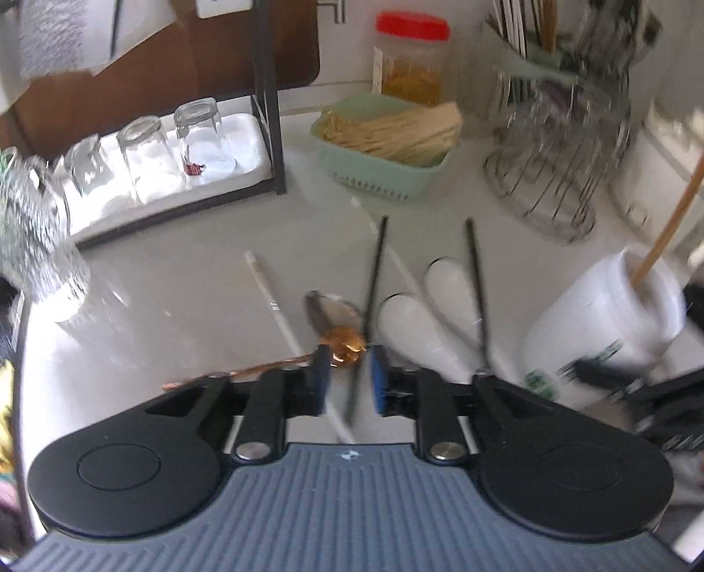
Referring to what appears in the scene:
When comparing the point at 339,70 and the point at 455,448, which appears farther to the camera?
the point at 339,70

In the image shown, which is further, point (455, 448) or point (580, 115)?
point (580, 115)

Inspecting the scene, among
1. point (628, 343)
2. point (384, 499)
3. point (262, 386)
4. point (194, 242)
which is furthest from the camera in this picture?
point (194, 242)

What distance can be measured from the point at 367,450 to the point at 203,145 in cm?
34.7

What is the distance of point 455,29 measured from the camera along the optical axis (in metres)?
0.36

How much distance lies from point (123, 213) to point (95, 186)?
0.07 m

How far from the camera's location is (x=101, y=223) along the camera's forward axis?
0.28 metres

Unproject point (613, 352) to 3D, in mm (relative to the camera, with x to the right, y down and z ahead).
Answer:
(157, 45, 149)

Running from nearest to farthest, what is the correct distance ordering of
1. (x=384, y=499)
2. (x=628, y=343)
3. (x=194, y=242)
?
(x=384, y=499)
(x=628, y=343)
(x=194, y=242)

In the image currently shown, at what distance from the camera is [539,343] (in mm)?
208

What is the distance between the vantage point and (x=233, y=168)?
0.34 m

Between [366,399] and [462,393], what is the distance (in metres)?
0.14

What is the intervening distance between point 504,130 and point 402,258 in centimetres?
20.0

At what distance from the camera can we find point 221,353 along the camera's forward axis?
0.23m

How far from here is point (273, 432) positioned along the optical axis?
0.217ft

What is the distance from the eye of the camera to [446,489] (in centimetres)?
4.9

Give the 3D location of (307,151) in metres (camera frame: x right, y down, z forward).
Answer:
(-0.054, -0.153, 0.380)

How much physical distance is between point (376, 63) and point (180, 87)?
0.23 m

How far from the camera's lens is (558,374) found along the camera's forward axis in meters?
0.20

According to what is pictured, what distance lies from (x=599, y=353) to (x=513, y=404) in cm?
13.2

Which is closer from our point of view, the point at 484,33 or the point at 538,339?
the point at 538,339

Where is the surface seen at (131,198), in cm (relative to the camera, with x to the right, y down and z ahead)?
(-24.5, -8.7, 30.1)

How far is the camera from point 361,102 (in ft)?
1.15
